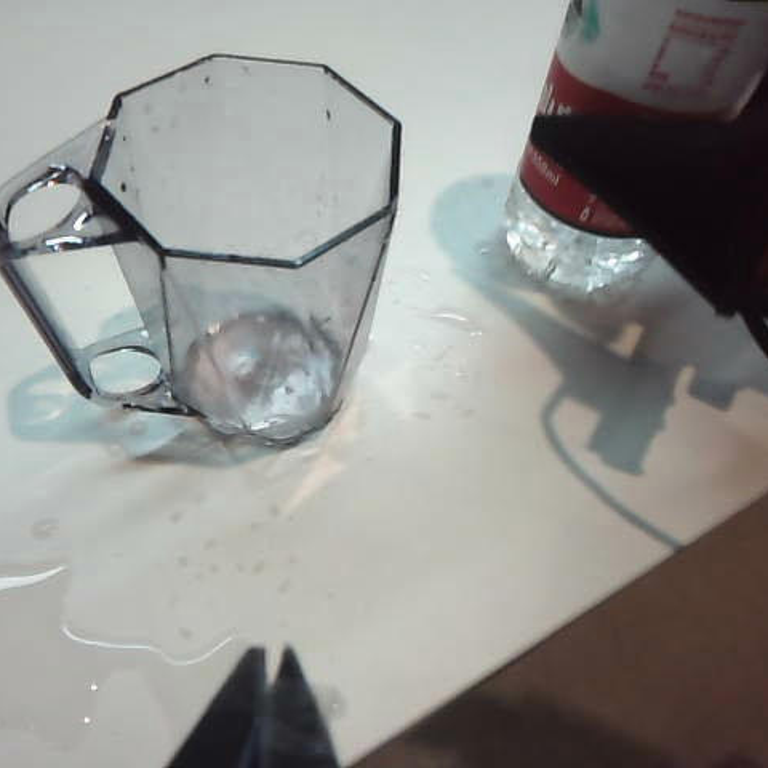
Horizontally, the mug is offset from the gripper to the left.
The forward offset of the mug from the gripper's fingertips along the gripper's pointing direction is 0.096 metres.
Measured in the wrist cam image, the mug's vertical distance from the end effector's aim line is 0.024 metres up.
